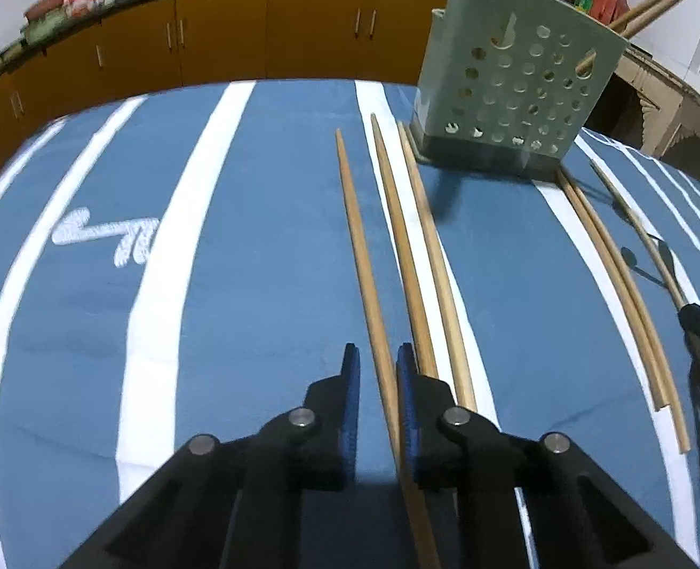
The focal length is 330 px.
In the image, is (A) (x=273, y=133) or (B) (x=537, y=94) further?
(A) (x=273, y=133)

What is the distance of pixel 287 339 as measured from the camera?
13.6cm

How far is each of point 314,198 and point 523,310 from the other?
13.3cm

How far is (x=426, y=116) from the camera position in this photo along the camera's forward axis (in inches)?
7.79

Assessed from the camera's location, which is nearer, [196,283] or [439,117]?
[196,283]

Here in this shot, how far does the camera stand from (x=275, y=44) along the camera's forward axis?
101.9 cm

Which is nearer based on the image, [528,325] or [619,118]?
[528,325]

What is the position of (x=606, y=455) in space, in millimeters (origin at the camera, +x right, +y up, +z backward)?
(121, -85, -106)

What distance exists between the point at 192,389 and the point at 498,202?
21.1 centimetres

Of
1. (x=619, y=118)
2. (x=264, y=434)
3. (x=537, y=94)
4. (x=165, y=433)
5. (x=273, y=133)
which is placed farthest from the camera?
(x=619, y=118)

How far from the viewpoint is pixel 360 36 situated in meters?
1.025

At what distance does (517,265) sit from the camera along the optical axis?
0.171 m

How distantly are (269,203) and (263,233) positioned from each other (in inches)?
0.95

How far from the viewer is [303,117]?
246 millimetres

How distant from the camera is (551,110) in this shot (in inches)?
6.99

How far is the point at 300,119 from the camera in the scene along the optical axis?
245 millimetres

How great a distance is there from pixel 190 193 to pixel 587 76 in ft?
0.916

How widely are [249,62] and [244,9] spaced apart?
0.245 m

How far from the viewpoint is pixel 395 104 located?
276 mm

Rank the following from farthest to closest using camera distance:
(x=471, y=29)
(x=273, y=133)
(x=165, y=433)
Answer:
(x=273, y=133)
(x=471, y=29)
(x=165, y=433)

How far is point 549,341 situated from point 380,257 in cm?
9.9

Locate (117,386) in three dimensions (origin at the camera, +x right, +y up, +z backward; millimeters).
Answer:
(-104, -45, -113)

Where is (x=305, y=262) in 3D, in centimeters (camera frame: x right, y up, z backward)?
(-2.2, 1.1, -16.0)
